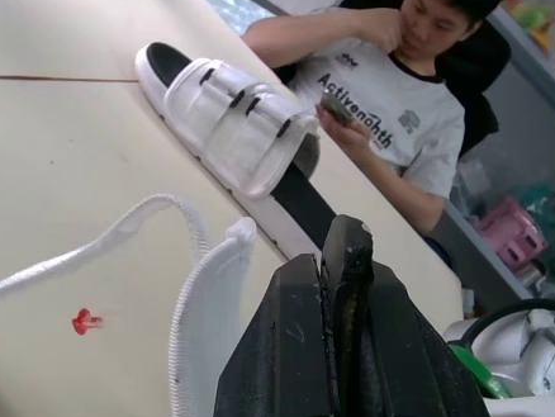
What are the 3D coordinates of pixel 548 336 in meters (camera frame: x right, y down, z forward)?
(0.119, 0.056, 0.213)

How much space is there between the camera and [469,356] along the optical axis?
0.20 meters

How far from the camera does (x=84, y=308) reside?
20.4cm

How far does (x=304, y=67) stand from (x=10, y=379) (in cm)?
100.7

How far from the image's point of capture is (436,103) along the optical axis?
111.2cm

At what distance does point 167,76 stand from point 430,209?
81.9 centimetres

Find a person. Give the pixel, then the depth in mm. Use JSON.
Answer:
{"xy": [387, 85], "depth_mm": 1089}

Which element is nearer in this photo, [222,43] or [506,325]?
[506,325]

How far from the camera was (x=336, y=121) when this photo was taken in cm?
95.1

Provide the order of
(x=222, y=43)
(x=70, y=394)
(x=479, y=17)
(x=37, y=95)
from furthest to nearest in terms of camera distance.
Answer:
(x=479, y=17) → (x=222, y=43) → (x=37, y=95) → (x=70, y=394)

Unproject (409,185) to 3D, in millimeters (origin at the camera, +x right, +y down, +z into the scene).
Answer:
(284, -48, 1068)

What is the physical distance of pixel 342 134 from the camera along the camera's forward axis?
953 millimetres

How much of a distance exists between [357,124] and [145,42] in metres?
0.59

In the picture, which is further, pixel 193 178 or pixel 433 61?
pixel 433 61

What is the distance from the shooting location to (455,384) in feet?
0.21

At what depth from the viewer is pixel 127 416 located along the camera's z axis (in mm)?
186

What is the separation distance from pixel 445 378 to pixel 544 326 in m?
0.18

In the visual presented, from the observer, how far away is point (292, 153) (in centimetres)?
36.1
